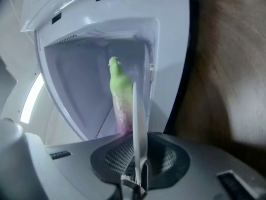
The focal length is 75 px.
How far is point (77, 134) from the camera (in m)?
0.167
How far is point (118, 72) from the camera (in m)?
0.099
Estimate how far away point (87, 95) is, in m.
0.194
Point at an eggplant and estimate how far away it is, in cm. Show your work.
Pixel: (120, 98)
Opposite edges: (111, 96), (132, 95)
Span in pixels = sqrt((132 - 111)**2 + (96 - 95)**2) = 21 px
Physical span ~ 2.9 cm
Depth = focal length * physical span / span in pixels = 75 * 2.9 / 21 = 10.4 cm
